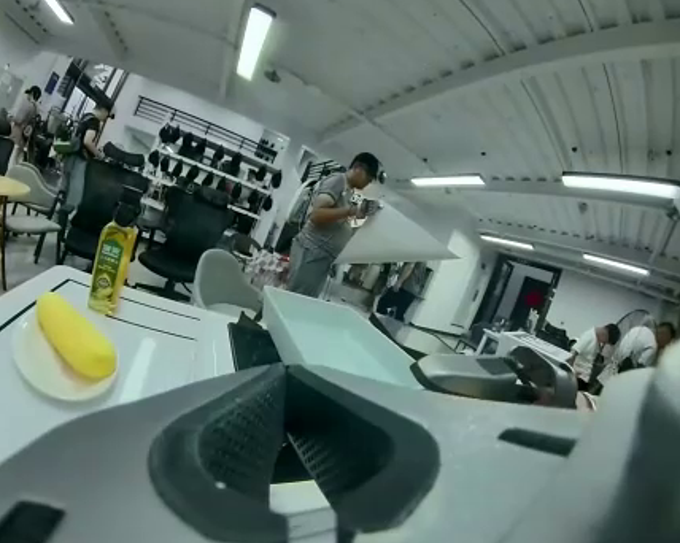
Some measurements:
Input: Identify whichever of pixel [124, 297] and pixel [429, 284] lies farther from the camera.
Output: pixel [429, 284]
Input: the depth at pixel [264, 345], in feet?
Output: 0.9
Input: How far away does pixel [315, 135] sit from the point where this was shot, in feet?
Output: 12.2
Input: What's the depth to pixel [393, 137], in feet?
Output: 9.8
Input: Along the viewing direction, how far away is pixel [207, 226], in feet?
Output: 5.5
Input: What is the distance between the camera and pixel [156, 173], in feet?
Output: 7.8
